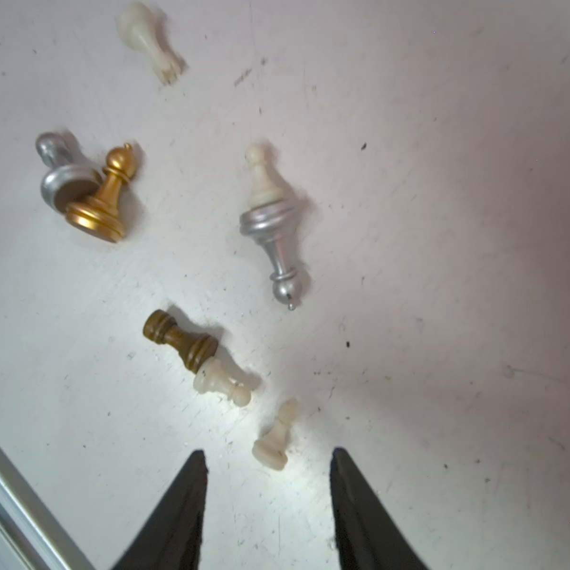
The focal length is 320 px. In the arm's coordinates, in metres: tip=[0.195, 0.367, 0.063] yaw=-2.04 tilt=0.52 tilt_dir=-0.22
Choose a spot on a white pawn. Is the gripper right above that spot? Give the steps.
White pawn: at (273, 439)
Where the gripper would land: (288, 409)
Gap right in the image ≈ -0.007 m
Gap up in the image ≈ -0.013 m
Image right, in the arm's axes = (cos(yaw), sin(yaw)) = (cos(-2.04), sin(-2.04)) = (-0.452, -0.892)
Image up, in the arm's axes = (-sin(yaw), cos(yaw)) = (0.892, -0.452)
Move = gap right · image right + gap up · image up = -0.007 · (-0.452, -0.892) + (-0.013) · (0.892, -0.452) = (-0.008, 0.012) m
Goal = tip + move = (0.195, 0.367) + (-0.008, 0.012) = (0.187, 0.379) m
Distance to move = √((-0.008)² + 0.012²) = 0.014 m
Lined up (within 0.02 m)? 0.014 < 0.02, so yes
